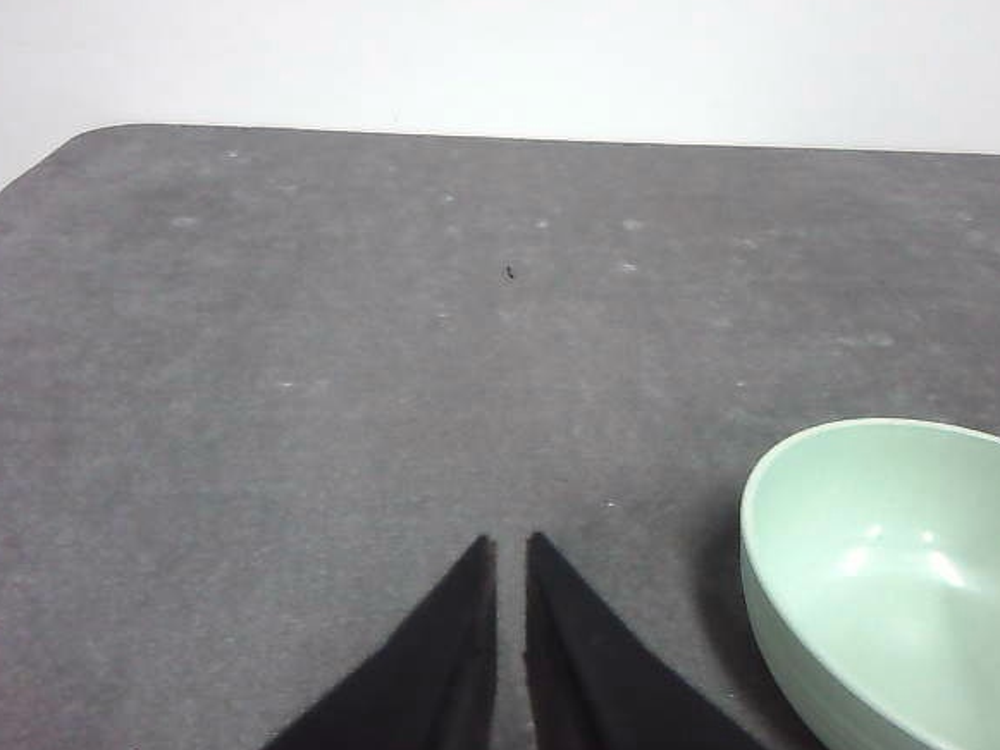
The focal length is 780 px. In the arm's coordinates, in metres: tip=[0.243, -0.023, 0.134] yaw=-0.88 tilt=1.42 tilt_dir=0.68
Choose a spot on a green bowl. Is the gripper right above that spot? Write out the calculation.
Green bowl: at (904, 596)
Where the gripper would land: below the picture
Gap right in the picture ≈ 0.138 m
Gap up in the picture ≈ 0.106 m
Picture right, in the arm's axes = (cos(yaw), sin(yaw)) = (cos(-0.88), sin(-0.88)) = (0.637, -0.771)
Picture up, in the arm's axes = (-sin(yaw), cos(yaw)) = (0.771, 0.637)
Move = gap right · picture right + gap up · picture up = 0.138 · (0.637, -0.771) + 0.106 · (0.771, 0.637) = (0.170, -0.039) m
Goal = tip + move = (0.243, -0.023) + (0.170, -0.039) = (0.413, -0.062) m
Length of the move = √(0.170² + (-0.039)²) = 0.174 m
Lined up (within 0.02 m)? 0.174 ≥ 0.02, so no
